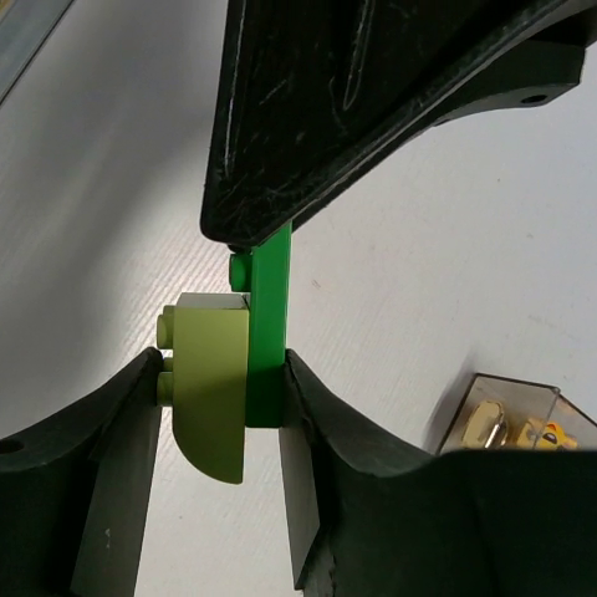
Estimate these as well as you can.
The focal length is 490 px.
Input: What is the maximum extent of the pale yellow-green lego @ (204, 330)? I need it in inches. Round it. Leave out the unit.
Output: 2
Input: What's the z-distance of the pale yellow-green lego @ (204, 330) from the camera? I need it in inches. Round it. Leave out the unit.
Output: 5
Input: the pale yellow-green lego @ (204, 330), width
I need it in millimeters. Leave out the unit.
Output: 24
